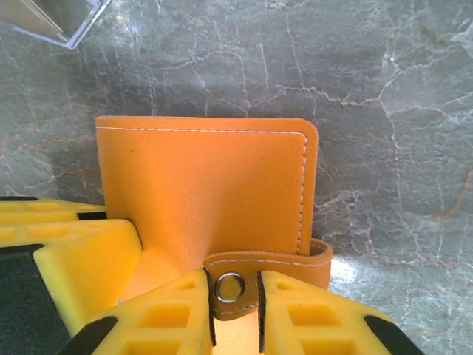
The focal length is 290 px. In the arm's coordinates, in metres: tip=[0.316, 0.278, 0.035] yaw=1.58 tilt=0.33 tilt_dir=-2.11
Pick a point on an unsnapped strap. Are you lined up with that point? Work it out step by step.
Unsnapped strap: at (295, 259)
Spot straight below the gripper: (240, 283)
Offset right in the image ≈ 0.017 m
Offset up in the image ≈ 0.010 m
Image right, in the arm's axes = (cos(yaw), sin(yaw)) = (cos(1.58), sin(1.58)) = (-0.009, 1.000)
Image up, in the arm's axes = (-sin(yaw), cos(yaw)) = (-1.000, -0.009)
Move = offset right × image right + offset up × image up = 0.017 × (-0.009, 1.000) + 0.010 × (-1.000, -0.009) = (-0.010, 0.017) m
Goal = tip + move = (0.316, 0.278) + (-0.010, 0.017) = (0.306, 0.295) m
Distance to move = √((-0.010)² + 0.017²) = 0.01972 m
Lined up (within 0.02 m)? 0.01972 < 0.02, so yes
